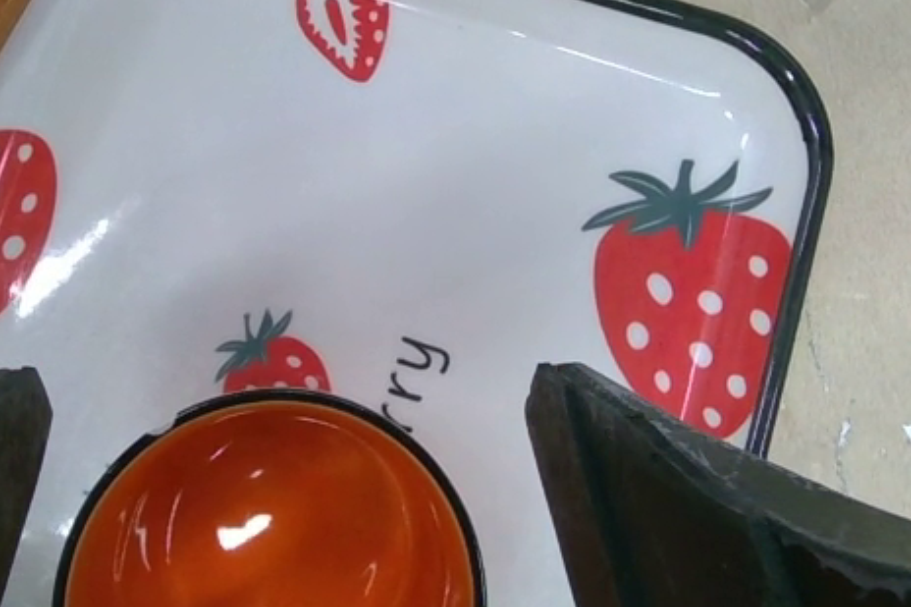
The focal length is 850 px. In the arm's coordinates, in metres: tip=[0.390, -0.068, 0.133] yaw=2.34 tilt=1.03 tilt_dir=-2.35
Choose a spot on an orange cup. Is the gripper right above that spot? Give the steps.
Orange cup: pixel (271, 570)
Spot straight below the gripper: (301, 391)
Offset right in the image ≈ -0.012 m
Offset up in the image ≈ -0.050 m
Image right, in the arm's axes = (cos(yaw), sin(yaw)) = (cos(2.34), sin(2.34)) = (-0.696, 0.718)
Image up, in the arm's axes = (-sin(yaw), cos(yaw)) = (-0.718, -0.696)
Move = offset right × image right + offset up × image up = -0.012 × (-0.696, 0.718) + (-0.050) × (-0.718, -0.696) = (0.044, 0.026) m
Goal = tip + move = (0.390, -0.068) + (0.044, 0.026) = (0.434, -0.042) m
Length of the move = √(0.044² + 0.026²) = 0.051 m
Lined up (within 0.02 m)? 0.051 ≥ 0.02, so no
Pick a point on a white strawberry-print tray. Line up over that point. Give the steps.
White strawberry-print tray: pixel (366, 162)
Spot straight below the gripper: (301, 391)
Offset right in the image ≈ 0.015 m
Offset up in the image ≈ 0.074 m
Image right, in the arm's axes = (cos(yaw), sin(yaw)) = (cos(2.34), sin(2.34)) = (-0.696, 0.718)
Image up, in the arm's axes = (-sin(yaw), cos(yaw)) = (-0.718, -0.696)
Move = offset right × image right + offset up × image up = 0.015 × (-0.696, 0.718) + 0.074 × (-0.718, -0.696) = (-0.064, -0.041) m
Goal = tip + move = (0.390, -0.068) + (-0.064, -0.041) = (0.326, -0.109) m
Length of the move = √((-0.064)² + (-0.041)²) = 0.076 m
Lined up to begin with (within 0.02 m)? 0.076 ≥ 0.02, so no
